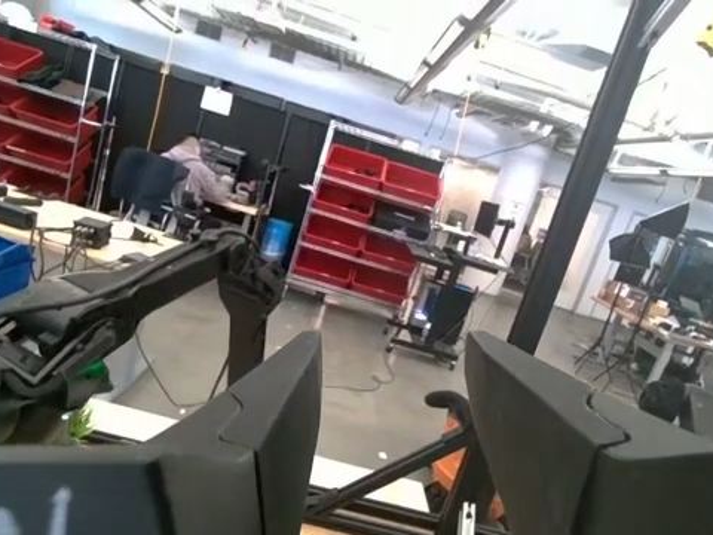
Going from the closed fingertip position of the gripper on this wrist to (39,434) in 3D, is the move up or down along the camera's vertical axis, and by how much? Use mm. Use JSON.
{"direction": "down", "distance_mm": 115}

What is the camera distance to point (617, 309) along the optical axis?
508.2 cm

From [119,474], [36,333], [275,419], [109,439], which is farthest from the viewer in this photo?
[109,439]

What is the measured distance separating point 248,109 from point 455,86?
6.937 feet

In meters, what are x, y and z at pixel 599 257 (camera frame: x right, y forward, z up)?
(2.635, 5.209, 0.103)

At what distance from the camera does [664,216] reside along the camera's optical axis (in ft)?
15.825

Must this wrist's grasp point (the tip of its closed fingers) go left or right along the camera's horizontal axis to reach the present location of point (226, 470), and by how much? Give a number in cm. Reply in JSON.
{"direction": "left", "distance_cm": 2.3}

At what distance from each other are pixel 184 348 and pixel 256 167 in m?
2.301

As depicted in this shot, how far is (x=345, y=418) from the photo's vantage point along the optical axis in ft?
9.576

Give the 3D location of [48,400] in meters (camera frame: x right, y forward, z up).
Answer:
(-0.243, 0.373, -0.105)

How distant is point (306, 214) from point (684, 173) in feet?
12.547

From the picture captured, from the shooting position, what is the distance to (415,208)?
471.2cm

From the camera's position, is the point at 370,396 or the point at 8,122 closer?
the point at 370,396

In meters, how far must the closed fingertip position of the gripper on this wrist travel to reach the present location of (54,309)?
0.364

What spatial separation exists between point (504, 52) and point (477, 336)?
195.11 inches

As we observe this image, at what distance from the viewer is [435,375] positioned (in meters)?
4.080

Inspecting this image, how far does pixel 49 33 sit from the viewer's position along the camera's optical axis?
457.6 cm

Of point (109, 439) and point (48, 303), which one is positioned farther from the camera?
point (109, 439)

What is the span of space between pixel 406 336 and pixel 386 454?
1.942 meters

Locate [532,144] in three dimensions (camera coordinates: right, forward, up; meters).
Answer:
(1.802, 4.928, 1.253)

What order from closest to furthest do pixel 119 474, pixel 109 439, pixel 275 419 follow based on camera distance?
pixel 119 474, pixel 275 419, pixel 109 439

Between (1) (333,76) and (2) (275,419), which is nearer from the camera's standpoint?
(2) (275,419)

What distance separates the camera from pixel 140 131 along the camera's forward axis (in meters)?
4.853

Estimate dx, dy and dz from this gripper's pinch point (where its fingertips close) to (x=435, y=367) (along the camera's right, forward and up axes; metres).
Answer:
(0.692, 4.131, -0.866)

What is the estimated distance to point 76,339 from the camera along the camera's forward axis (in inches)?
14.99

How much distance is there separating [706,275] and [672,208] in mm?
728

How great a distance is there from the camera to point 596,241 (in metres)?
5.174
